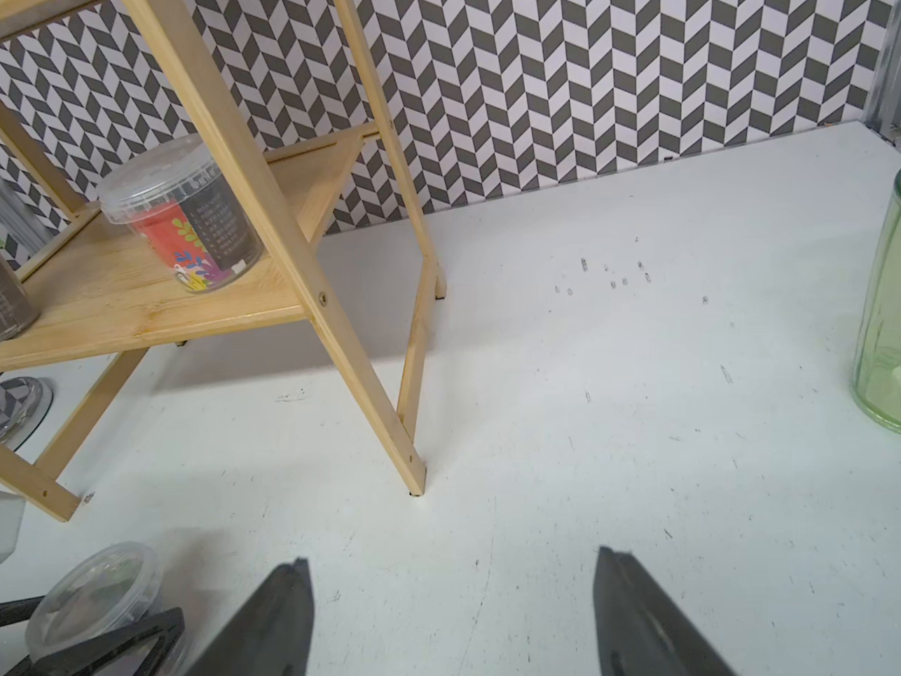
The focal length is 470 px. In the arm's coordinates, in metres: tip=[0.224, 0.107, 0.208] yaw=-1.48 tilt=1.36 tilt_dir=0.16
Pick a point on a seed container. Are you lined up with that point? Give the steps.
Seed container: pixel (93, 583)
Where the gripper would land if it went straight down: below the picture
Gap right in the picture ≈ -0.251 m
Gap up in the picture ≈ 0.077 m
Picture right, in the arm's axes = (cos(yaw), sin(yaw)) = (cos(-1.48), sin(-1.48)) = (0.091, -0.996)
Picture up, in the arm's axes = (-sin(yaw), cos(yaw)) = (0.996, 0.091)
Move = gap right × picture right + gap up × picture up = -0.251 × (0.091, -0.996) + 0.077 × (0.996, 0.091) = (0.054, 0.257) m
New position = tip + move = (0.224, 0.107) + (0.054, 0.257) = (0.278, 0.364) m
Length of the move = √(0.054² + 0.257²) = 0.263 m
Lined up (within 0.02 m)? 0.263 ≥ 0.02, so no
